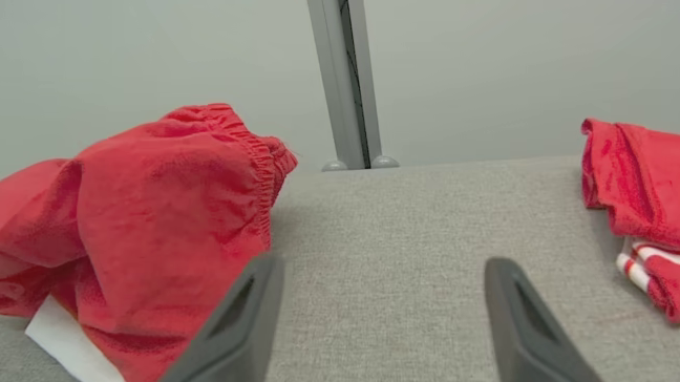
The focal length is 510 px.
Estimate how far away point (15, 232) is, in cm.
18.8
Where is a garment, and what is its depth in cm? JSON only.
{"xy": [124, 230], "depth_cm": 19.6}
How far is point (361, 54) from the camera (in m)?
0.643
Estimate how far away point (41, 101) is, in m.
0.708
